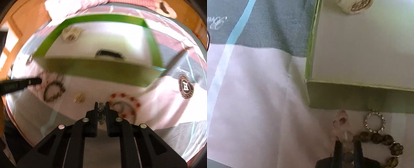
[request] Measured from the camera, is the green box at (403, 100) farther than the striped bedspread at (234, 97)? Return a boolean.
[reply] false
[request] depth of the spot at pixel (325, 113)
Give it in inches.
[reply] 6.5 inches
[request] Distance from camera to the spot at pixel (213, 27) minus distance to the spot at pixel (218, 114): what is it in inches?
[reply] 1.7 inches
[request] What depth would a depth sensor at the camera report for the spot at pixel (406, 121) in inches?
[reply] 6.3 inches
[request] how far away is the spot at pixel (313, 26) from the camera in this shot
Give it in inches.
[reply] 4.5 inches
